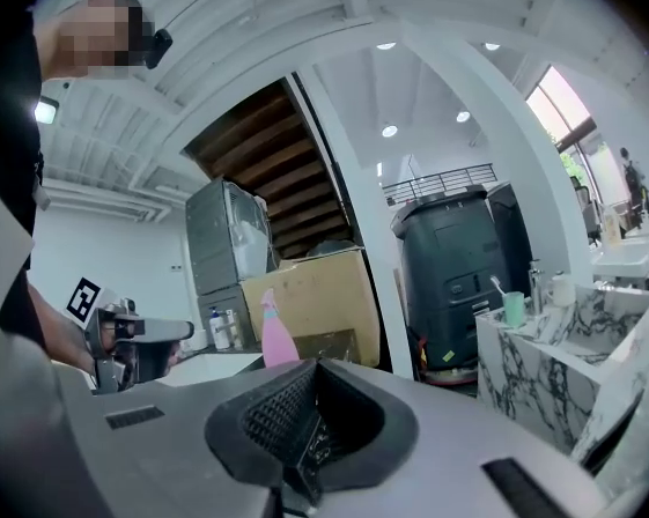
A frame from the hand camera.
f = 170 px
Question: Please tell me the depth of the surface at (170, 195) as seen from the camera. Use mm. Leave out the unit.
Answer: 1776

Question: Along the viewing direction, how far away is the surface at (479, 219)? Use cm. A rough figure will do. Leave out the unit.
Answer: 75

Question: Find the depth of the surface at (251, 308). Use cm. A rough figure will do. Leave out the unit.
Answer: 71

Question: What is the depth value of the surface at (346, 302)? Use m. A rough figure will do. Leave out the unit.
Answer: 0.60

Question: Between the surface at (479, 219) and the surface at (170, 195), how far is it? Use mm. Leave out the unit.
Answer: 3062

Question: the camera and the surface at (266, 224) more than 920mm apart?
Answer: yes

